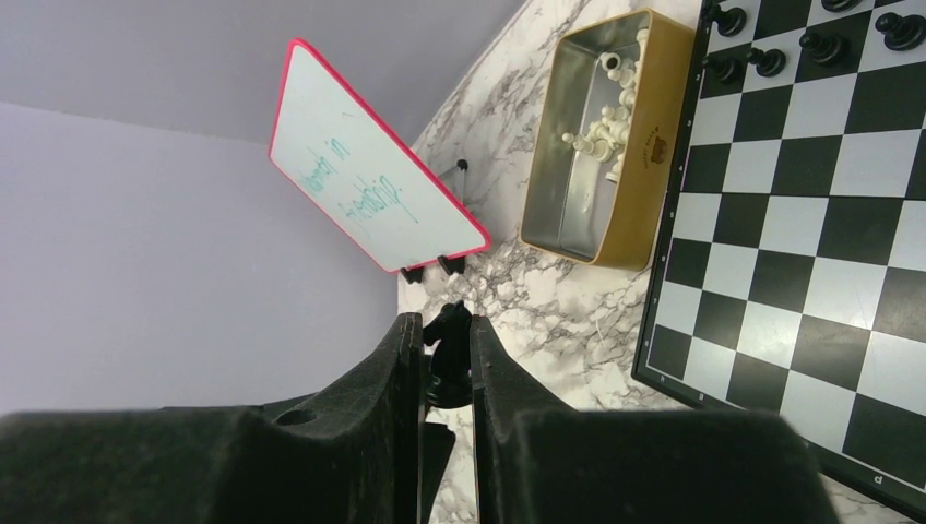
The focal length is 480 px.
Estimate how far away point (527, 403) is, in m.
0.08
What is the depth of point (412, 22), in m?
0.62
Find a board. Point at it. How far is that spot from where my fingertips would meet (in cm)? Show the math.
Where the fingertips would meet: at (448, 325), depth ~ 14.9 cm
Board: at (339, 153), depth ~ 61.1 cm
Forward = object depth - fingertip depth = 61.1 - 14.9 = 46.2 cm
Right of the fingertips ~ -15.8 cm
Down from the fingertips ~ -16.3 cm
Total distance = sqrt(forward**2 + right**2 + down**2) = sqrt(46.2**2 + (-15.8)**2 + (-16.3)**2) = 51.5 cm
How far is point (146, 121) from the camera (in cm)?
81.0
